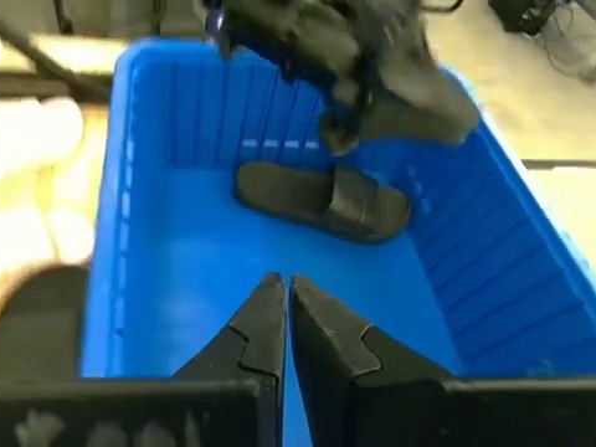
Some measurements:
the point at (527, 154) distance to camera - 2291 mm.
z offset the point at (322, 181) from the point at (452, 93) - 324 mm.
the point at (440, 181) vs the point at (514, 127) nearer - The point at (440, 181).
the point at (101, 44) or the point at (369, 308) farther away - The point at (101, 44).
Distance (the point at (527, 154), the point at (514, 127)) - 215 mm.
